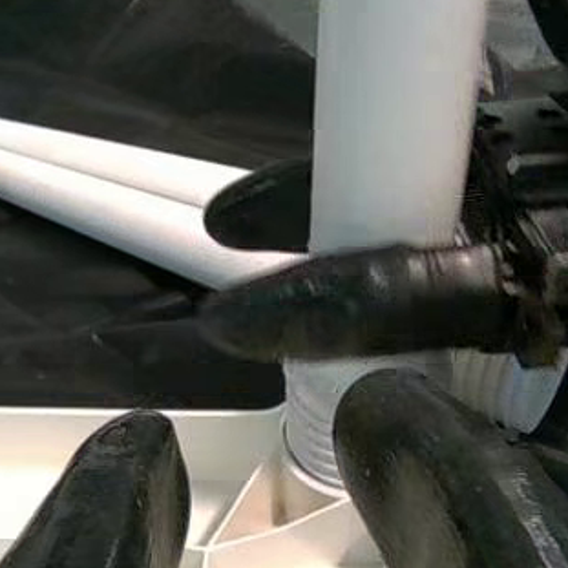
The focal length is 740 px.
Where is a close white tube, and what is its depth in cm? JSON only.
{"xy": [161, 232], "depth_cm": 32.3}
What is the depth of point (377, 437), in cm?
8.9
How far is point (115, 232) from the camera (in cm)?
34.0
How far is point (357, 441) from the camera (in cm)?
9.5
